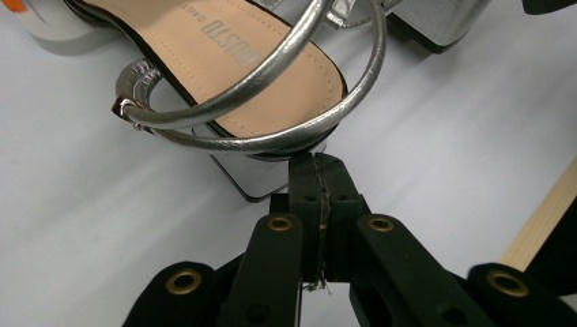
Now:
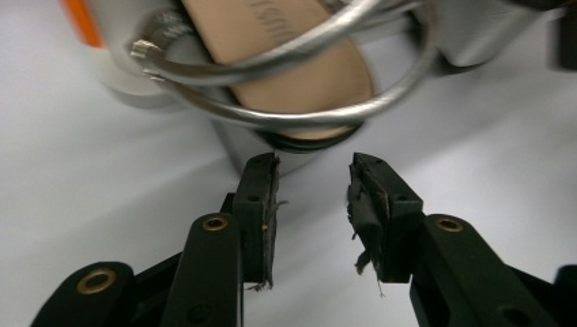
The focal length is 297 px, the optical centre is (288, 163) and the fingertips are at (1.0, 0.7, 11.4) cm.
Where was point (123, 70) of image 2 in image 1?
[47, 24]
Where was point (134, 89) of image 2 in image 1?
[58, 35]
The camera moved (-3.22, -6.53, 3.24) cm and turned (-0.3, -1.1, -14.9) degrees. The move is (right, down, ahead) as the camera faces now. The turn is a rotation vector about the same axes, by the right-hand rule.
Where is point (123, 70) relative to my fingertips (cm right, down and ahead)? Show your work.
Match in image 1: (47, 24)
Lens distortion: small
Without the rotation = (47, 24) rotated by (0.3, 1.1, 14.9) degrees = (99, -32)
Shift in y = -32 - 70 = -102 px
Pixels from centre = -32 - 163 = -195 px
Depth = (focal length · move down - pixels from centre · move ahead) / shift = (297 · (-6.53) - (-195) · 3.24) / (-102) = (-1939.41 - (-631.8)) / (-102) = -1307.61 / (-102) = 12.8 cm
Right of the camera = (x - centre x) · depth / focal length = (123 - 288) · 12.8 / 297 = -7.1 cm
Down from the camera = (y - centre y) · depth / focal length = (70 - 163) · 12.8 / 297 = -4.0 cm
From the fingertips = (right, down, depth) - fingertips = (-7.1, -4.0, 12.8) - (1.0, 0.7, 11.4) = (-8.1, -4.7, 1.4) cm
Would closing now pinch that exact spot? no
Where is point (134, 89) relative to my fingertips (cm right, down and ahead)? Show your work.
Match in image 1: (58, 35)
Lens distortion: small
Without the rotation = (58, 35) rotated by (0.3, 1.1, 14.9) degrees = (106, -19)
Shift in y = -19 - 89 = -108 px
Pixels from centre = -19 - 163 = -182 px
Depth = (focal length · move down - pixels from centre · move ahead) / shift = (297 · (-6.53) - (-182) · 3.24) / (-108) = (-1939.41 - (-589.68)) / (-108) = -1349.73 / (-108) = 12.5 cm
Right of the camera = (x - centre x) · depth / focal length = (134 - 288) · 12.5 / 297 = -6.5 cm
Down from the camera = (y - centre y) · depth / focal length = (89 - 163) · 12.5 / 297 = -3.1 cm
From the fingertips = (right, down, depth) - fingertips = (-6.5, -3.1, 12.5) - (1.0, 0.7, 11.4) = (-7.5, -3.8, 1.1) cm
Would closing now pinch that exact spot? no
